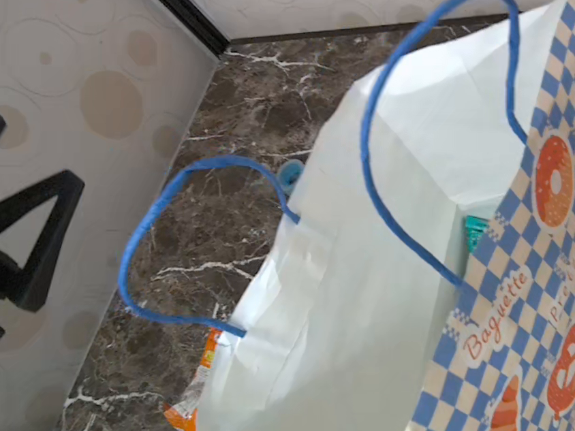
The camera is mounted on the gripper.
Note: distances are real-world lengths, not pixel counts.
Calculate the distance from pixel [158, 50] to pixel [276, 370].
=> approx 74.8 cm
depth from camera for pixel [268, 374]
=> I'd say 32.7 cm.
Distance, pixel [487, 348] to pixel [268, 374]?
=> Looks like 17.1 cm.
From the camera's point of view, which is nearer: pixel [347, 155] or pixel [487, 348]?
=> Pixel [487, 348] is closest.
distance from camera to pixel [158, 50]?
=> That's 93.4 cm.
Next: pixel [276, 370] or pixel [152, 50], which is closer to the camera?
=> Pixel [276, 370] is closest.
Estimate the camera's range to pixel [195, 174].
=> Looks like 84.1 cm.
